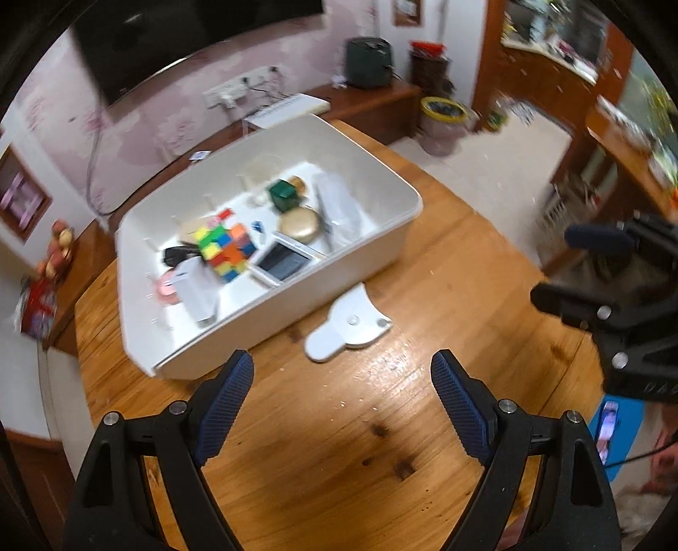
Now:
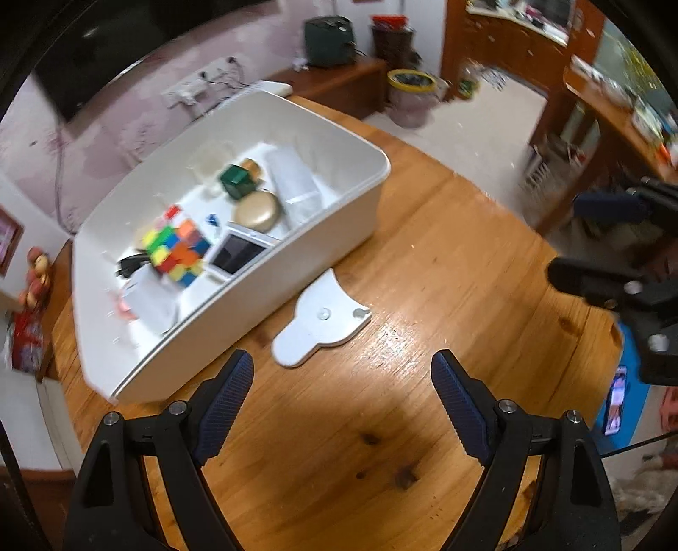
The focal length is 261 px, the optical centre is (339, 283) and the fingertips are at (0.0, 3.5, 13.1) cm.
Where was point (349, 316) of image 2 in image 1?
[374, 324]
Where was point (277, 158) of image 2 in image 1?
[325, 182]
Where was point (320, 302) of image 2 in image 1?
[351, 310]
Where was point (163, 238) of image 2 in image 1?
[215, 236]
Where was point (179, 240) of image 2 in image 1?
[231, 241]
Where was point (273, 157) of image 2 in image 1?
[321, 180]
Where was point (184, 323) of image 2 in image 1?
[234, 315]
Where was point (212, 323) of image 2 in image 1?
[261, 316]
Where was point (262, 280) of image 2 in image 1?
[305, 287]
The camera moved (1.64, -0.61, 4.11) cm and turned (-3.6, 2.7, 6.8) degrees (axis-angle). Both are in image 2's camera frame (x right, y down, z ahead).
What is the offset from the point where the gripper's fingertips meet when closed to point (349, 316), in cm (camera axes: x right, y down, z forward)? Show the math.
In image 1: (374, 324)
Lens distortion: small
Without the rotation = (374, 324) rotated by (3.6, -2.7, -6.8) degrees = (365, 304)
Parallax in x = 365 - 349 = 16 px
Pixels from centre = 365 - 339 = 26 px
Depth = (focal length * move right - pixels from centre * move ahead) / parallax = (261 * 1.64 - 26 * 4.11) / 16 = (428.04 - 106.86) / 16 = 321.18 / 16 = 20.1 cm
Right of the camera = (x - centre x) * depth / focal length = (349 - 339) * 20.1 / 261 = 0.8 cm
Down from the camera = (y - centre y) * depth / focal length = (316 - 283) * 20.1 / 261 = 2.5 cm
Offset = (right, down, depth) - fingertips = (0.8, 2.5, 20.1) - (0.0, 3.5, 13.1) = (0.8, -1.0, 7.0) cm
Would closing now pinch that exact spot? no
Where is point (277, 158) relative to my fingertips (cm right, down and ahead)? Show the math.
In image 1: (325, 182)
Lens distortion: too large to triangulate
Estimated depth ≈ 22.5 cm
Right of the camera ≈ -6.0 cm
Down from the camera ≈ -12.0 cm
Offset = (right, down, depth) - fingertips = (-6.0, -12.0, 22.5) - (0.0, 3.5, 13.1) = (-6.0, -15.5, 9.4) cm
Would closing now pinch that exact spot? no
